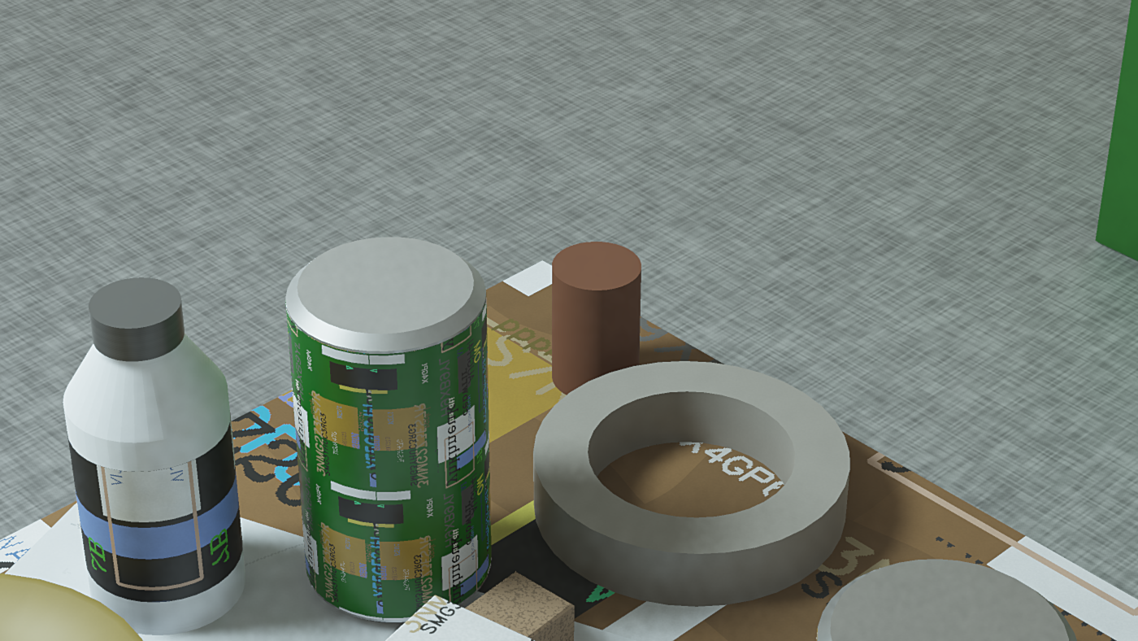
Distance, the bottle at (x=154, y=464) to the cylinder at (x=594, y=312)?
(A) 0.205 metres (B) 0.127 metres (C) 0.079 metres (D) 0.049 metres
(A) 0.205 metres
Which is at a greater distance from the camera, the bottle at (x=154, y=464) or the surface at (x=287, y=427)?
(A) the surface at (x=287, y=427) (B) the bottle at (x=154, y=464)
(A) the surface at (x=287, y=427)
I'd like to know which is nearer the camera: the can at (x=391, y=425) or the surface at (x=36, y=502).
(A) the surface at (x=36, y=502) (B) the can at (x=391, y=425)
(B) the can at (x=391, y=425)
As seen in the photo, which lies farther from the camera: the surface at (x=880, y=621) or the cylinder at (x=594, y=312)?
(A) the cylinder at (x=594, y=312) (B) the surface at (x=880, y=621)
(A) the cylinder at (x=594, y=312)
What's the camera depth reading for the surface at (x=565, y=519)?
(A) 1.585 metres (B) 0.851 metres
(B) 0.851 metres
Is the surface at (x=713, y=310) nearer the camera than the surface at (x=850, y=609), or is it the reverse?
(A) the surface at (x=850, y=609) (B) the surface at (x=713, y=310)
(A) the surface at (x=850, y=609)
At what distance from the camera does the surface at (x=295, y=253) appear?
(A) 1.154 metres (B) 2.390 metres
(B) 2.390 metres
